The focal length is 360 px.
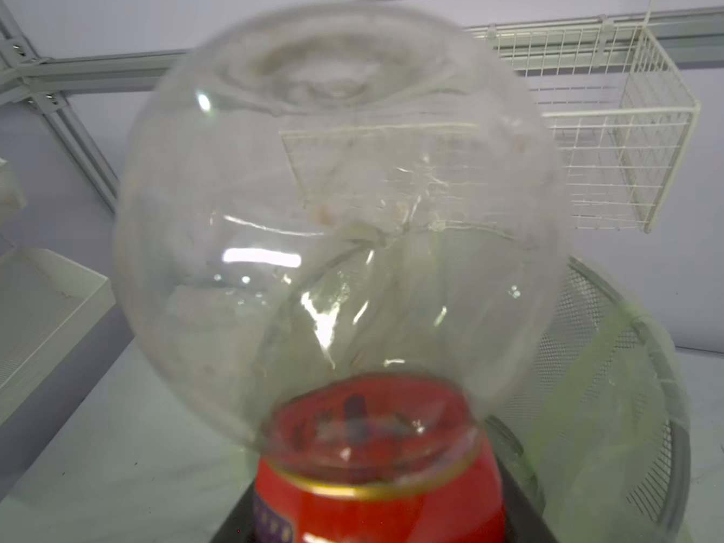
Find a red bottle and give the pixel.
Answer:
(383,506)

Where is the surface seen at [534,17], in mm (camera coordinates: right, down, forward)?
(154, -212, 309)

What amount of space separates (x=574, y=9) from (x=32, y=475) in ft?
2.77

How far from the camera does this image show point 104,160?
0.62 m

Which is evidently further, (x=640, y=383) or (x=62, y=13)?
(x=62, y=13)

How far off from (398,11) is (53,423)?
0.74m

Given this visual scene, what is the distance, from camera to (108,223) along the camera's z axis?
2.206ft

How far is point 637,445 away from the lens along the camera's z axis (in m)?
0.20

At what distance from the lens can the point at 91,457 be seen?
54.8 centimetres

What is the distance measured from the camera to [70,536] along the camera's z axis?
0.48 m

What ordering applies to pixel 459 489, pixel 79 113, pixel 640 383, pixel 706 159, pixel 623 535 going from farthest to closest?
pixel 79 113, pixel 706 159, pixel 640 383, pixel 623 535, pixel 459 489

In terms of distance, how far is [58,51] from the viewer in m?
0.50

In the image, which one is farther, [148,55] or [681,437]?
[148,55]

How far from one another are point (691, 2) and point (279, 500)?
0.42 meters

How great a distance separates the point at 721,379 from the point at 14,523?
0.94 m

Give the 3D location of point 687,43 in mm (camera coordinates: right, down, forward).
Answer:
(270, -177, 283)

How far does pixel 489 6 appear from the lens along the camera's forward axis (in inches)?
12.36

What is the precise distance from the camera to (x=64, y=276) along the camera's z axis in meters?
0.52
